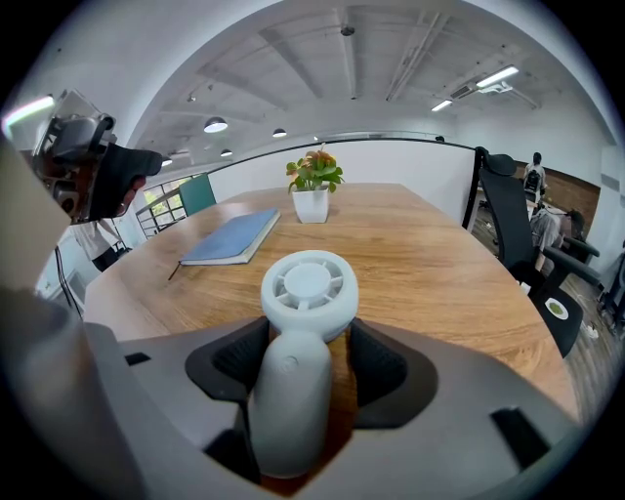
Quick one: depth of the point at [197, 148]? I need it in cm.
Roughly 437 cm.
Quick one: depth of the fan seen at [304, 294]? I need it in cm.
Roughly 9 cm.
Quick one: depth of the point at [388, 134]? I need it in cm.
Roughly 432 cm.
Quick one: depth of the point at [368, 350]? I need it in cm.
Roughly 7 cm.
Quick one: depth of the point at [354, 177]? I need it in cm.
Roughly 75 cm.
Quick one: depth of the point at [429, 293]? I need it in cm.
Roughly 12 cm.
